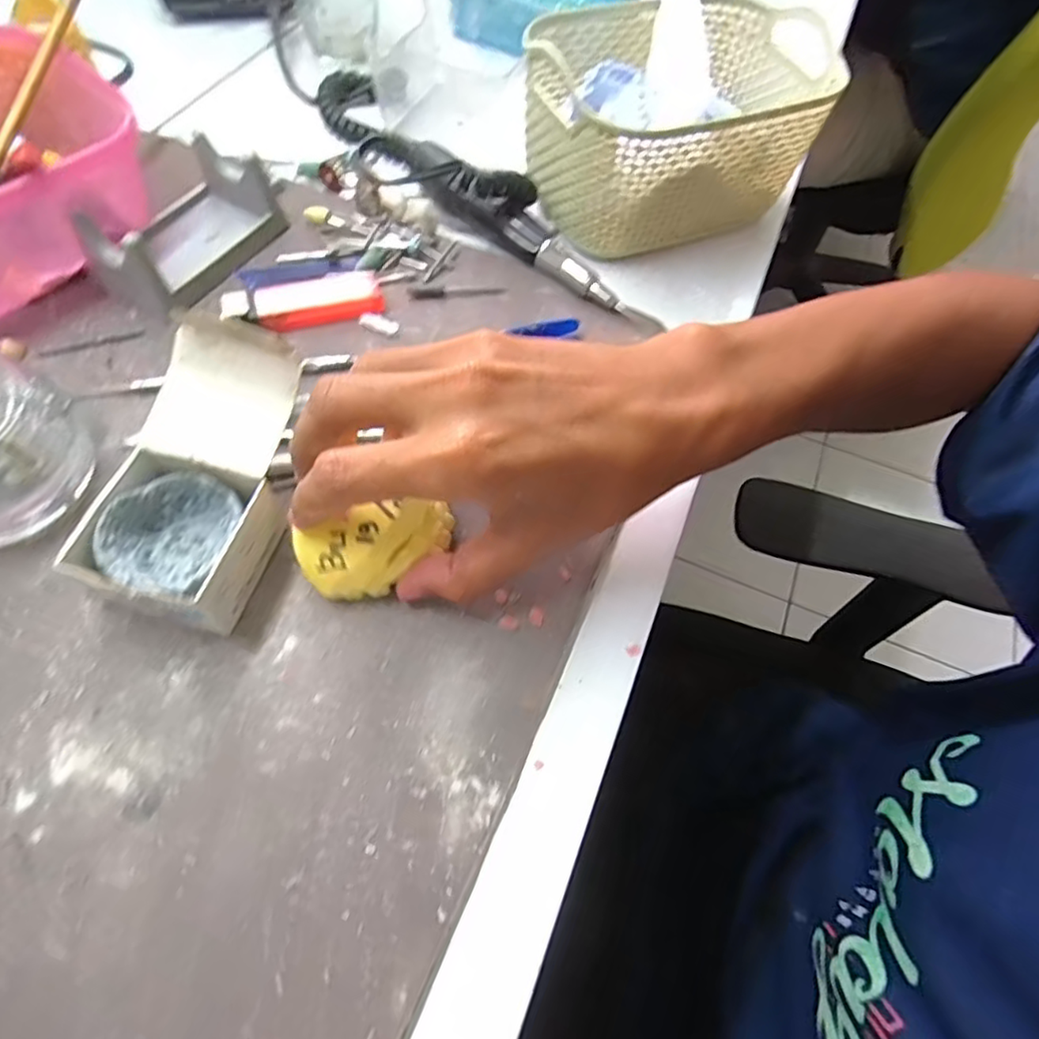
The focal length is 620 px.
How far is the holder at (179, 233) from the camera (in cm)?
33.3
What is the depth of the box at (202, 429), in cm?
24.3
